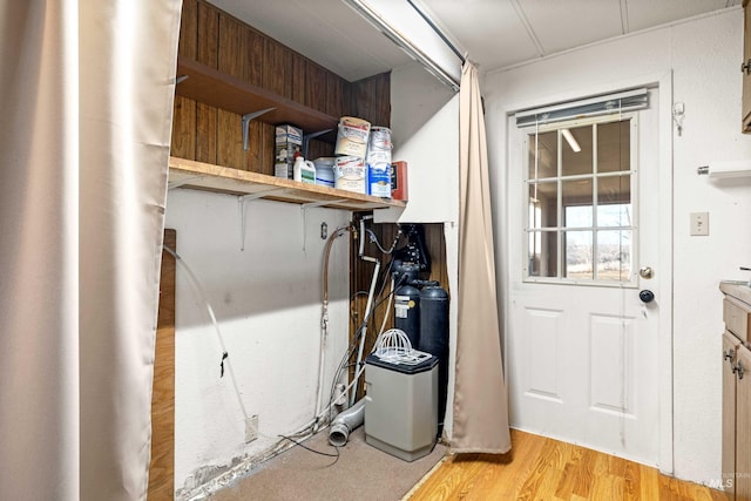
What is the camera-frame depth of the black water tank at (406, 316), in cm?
236.5
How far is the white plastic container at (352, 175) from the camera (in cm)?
200.2
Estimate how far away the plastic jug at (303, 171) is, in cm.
189.3
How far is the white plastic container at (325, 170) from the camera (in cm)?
204.7
